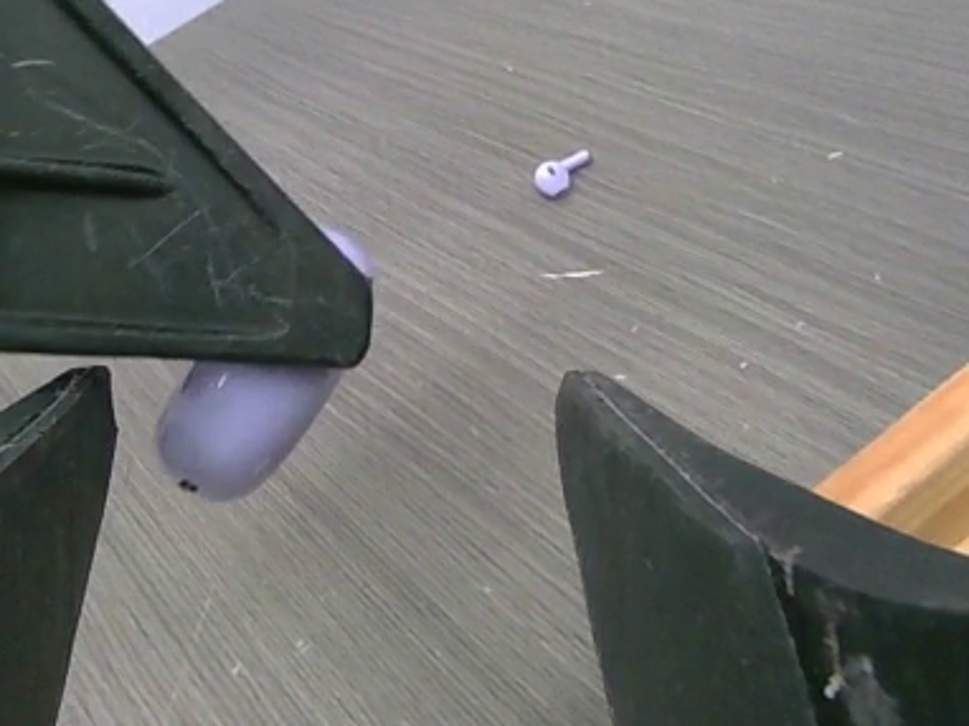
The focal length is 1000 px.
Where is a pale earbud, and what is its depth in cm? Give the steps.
Pixel: (239, 415)
Endpoints: (189, 376), (291, 451)
Size in the image = √((291 - 189)² + (451 - 376)²) = 127 px
Real size ≈ 1.9 cm
Distance = focal length · real size / size in the image = 1000 · 1.9 / 127 = 15.0 cm
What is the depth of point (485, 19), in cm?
59.5
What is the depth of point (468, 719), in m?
0.286
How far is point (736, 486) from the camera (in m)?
0.097
